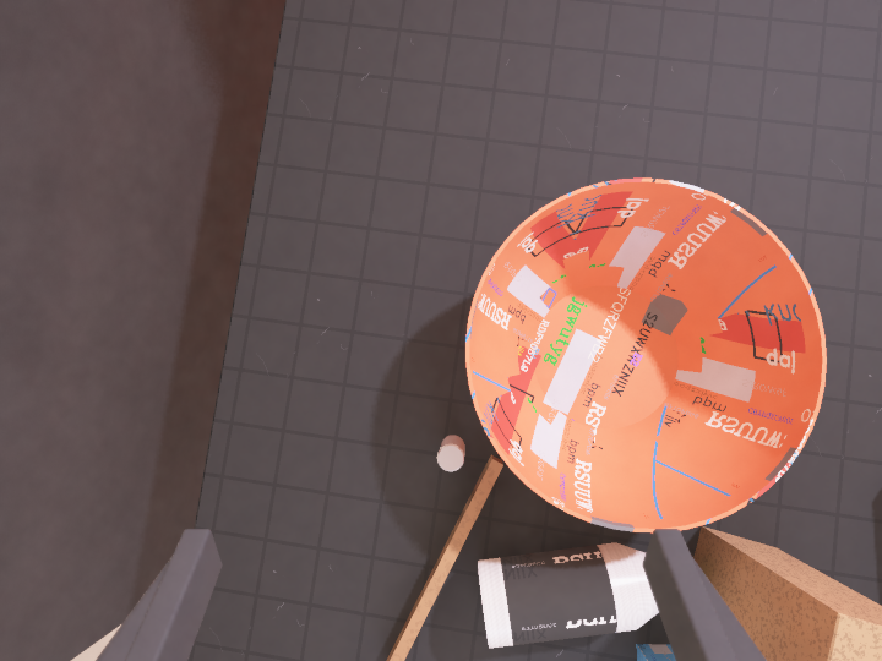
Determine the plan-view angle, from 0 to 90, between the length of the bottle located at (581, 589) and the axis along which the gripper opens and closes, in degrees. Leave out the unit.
8
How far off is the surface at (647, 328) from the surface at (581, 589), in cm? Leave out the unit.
18
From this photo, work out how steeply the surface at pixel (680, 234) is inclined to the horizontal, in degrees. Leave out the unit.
62
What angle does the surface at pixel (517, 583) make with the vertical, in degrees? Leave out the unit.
49
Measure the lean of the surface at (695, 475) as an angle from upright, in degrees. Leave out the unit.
28
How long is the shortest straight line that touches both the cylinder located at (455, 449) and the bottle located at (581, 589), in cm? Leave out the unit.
6
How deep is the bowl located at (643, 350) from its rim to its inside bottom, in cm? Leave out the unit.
8
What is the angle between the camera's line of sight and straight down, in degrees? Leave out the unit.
6
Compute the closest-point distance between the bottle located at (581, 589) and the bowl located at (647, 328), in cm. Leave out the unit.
4
